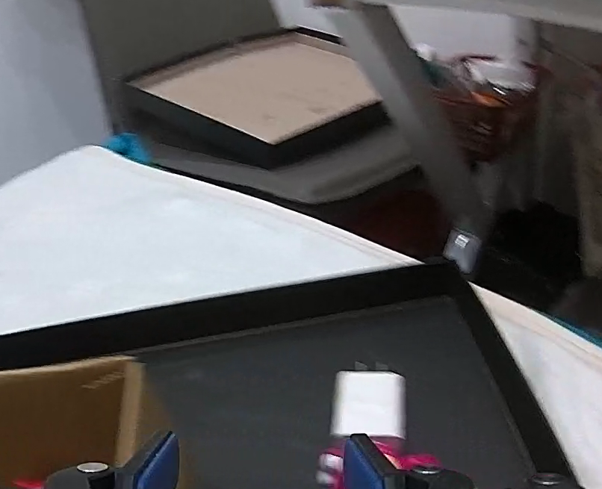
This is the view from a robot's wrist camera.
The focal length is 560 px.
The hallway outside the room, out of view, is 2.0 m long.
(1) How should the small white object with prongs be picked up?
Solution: Grip its sides, avoiding the prongs.
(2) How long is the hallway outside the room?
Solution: The hallway outside the room is 2.0 m long.
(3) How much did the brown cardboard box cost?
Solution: Can't tell from the photo.
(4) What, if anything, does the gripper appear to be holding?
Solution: The gripper does not appear to be holding anything.
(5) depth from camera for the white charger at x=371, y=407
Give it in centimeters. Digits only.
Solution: 29.3
